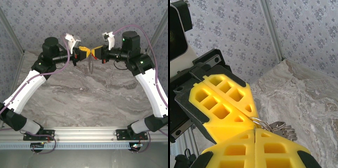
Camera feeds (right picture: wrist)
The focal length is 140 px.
Estimate depth: the point at x=312, y=68.
A. 21.5 cm
B. 40.5 cm
C. 143.7 cm
D. 76.3 cm
Answer: D.
In terms of depth, which comes first from the camera: the point at x=210, y=63 or the point at x=326, y=65?
A. the point at x=326, y=65
B. the point at x=210, y=63
Answer: B.
Using depth, how far is the point at x=319, y=126 from the point at x=199, y=90?
A. 52.9 cm
B. 35.2 cm
Answer: A.
how far is it the point at x=312, y=68 to the point at x=210, y=63
A. 134.5 cm
B. 253.2 cm
C. 71.5 cm
D. 38.0 cm
Answer: C.
How far away from the viewer does the point at x=319, y=126 sit?
A. 36.8 cm
B. 52.3 cm
Answer: B.
Report the depth value at the point at x=199, y=90.
A. 6.3 cm
B. 21.0 cm
C. 38.5 cm
D. 11.5 cm
Answer: D.
the depth at the point at x=323, y=74?
A. 287.5 cm
B. 141.5 cm
C. 34.3 cm
D. 69.6 cm
Answer: D.
From the camera, how far is the point at x=204, y=30?
A. 36.4 cm
B. 64.6 cm
Answer: B.
